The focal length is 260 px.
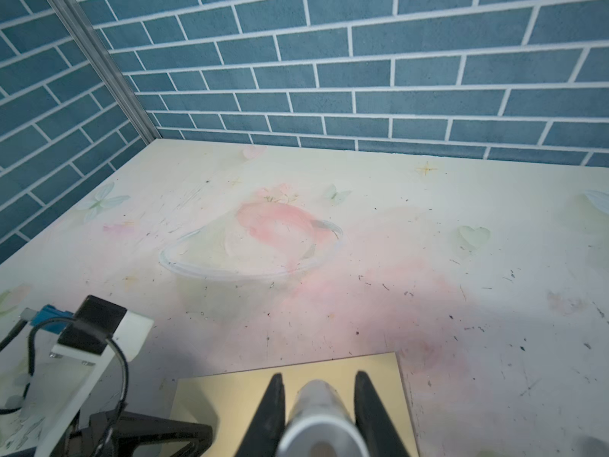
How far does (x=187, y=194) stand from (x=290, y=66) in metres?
0.28

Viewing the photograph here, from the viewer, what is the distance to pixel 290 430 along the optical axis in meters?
0.07

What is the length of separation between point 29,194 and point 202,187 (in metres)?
0.35

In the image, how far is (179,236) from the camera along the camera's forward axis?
0.42 m

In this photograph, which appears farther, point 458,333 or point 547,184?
point 547,184

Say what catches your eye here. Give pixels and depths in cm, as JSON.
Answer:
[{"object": "envelope", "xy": [230, 395], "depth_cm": 24.7}, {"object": "white tube", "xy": [318, 411], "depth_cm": 7.0}]

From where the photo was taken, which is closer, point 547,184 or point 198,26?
point 547,184

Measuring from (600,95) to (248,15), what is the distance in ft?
1.61

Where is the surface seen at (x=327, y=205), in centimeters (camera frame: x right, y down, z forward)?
(3.6, -3.1, 39.4)

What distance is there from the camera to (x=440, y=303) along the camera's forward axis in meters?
0.26

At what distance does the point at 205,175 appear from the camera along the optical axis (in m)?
0.52

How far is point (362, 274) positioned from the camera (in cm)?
30.4

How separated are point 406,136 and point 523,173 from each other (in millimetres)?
178

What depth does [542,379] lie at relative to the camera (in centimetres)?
20.1

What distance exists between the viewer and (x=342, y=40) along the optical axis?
390mm

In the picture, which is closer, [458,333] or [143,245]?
[458,333]

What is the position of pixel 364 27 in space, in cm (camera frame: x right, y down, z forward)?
(8.5, -26.2, 36.7)

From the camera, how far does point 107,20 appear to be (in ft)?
1.78
